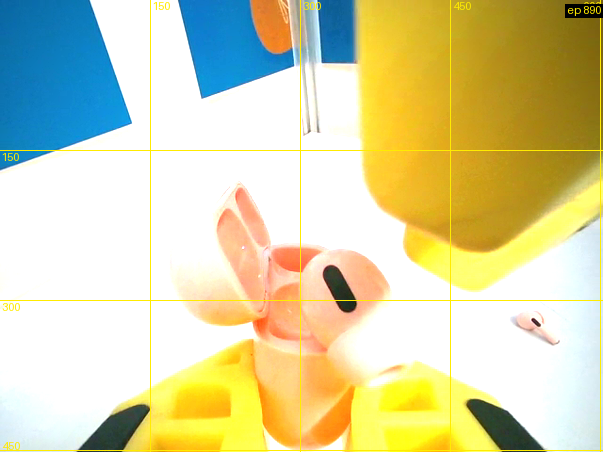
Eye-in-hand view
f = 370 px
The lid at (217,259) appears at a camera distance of 6.7 cm.
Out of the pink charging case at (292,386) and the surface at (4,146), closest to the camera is the pink charging case at (292,386).
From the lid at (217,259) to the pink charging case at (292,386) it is 2.9 cm.
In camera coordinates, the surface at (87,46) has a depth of 43.2 cm.
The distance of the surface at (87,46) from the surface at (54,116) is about 9.4 cm.
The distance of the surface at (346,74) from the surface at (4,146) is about 57.2 cm.
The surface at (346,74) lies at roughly 73.2 cm from the camera.
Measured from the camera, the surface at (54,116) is 42.2 cm away.
